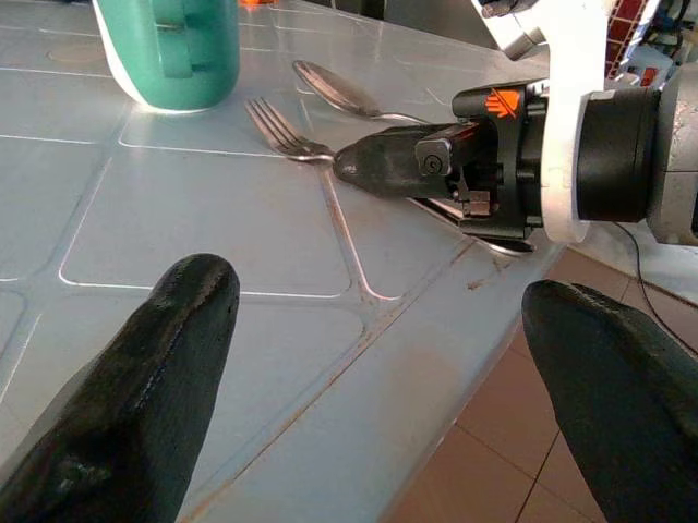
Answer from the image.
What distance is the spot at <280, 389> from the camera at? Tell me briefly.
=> The depth is 13.2 centimeters.
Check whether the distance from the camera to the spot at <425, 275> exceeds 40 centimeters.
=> no
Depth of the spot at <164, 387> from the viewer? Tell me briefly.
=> Maybe 6.3 centimeters.
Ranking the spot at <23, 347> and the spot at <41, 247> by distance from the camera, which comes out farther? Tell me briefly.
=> The spot at <41, 247> lies farther out.
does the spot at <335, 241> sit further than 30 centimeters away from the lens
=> no
